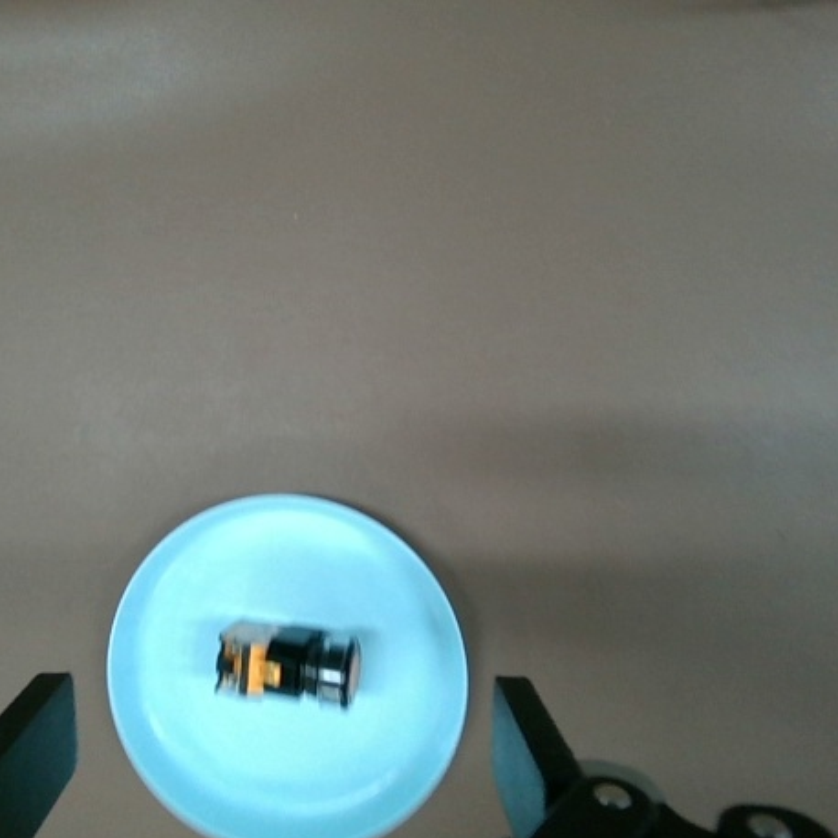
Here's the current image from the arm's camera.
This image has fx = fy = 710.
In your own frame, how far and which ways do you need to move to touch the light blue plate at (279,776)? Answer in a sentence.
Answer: Using the gripper's own axes, the move from the fingertips to the light blue plate at (279,776) is 0.02 metres to the left, 0.13 metres down and 0.20 metres forward.
